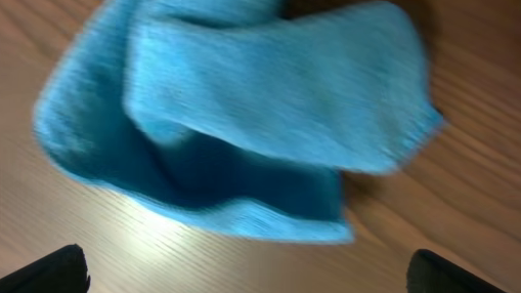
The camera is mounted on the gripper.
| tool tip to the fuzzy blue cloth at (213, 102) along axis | 10 cm |
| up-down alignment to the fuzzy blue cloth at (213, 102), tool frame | up 2 cm |
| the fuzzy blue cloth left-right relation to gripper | left |
